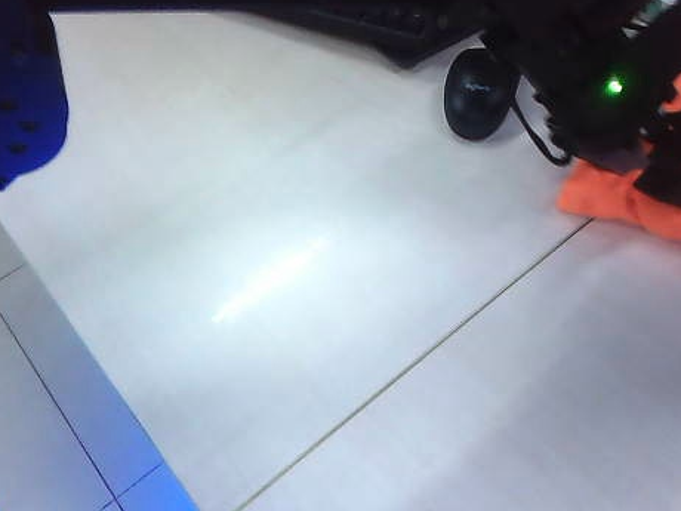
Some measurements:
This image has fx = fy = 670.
Q1. In this picture, how far from the camera is the spot at <354, 480>?
Options: 12.7cm | 77.0cm | 42.2cm | 23.1cm
A1. 42.2cm

Q2. Tell me whether the spot at <610, 234> is closer to the camera than the spot at <76, 139>.
Options: No | Yes
A2. Yes

Q3. what depth is the spot at <586, 102> at
Options: 40.7cm | 27.0cm | 11.9cm | 18.0cm
A3. 40.7cm

Q4. As seen in the photo, which lies farther from the camera: the spot at <662, 6> or the spot at <30, 495>?
Options: the spot at <30, 495> | the spot at <662, 6>
A4. the spot at <30, 495>

Q5. How far is the spot at <30, 495> away from the spot at <662, 6>?
Options: 128.1cm | 77.8cm
A5. 128.1cm

Q6. From where this photo was taken, how far away is the spot at <468, 495>?
Options: 19.4cm | 28.2cm | 13.4cm | 41.0cm
A6. 41.0cm

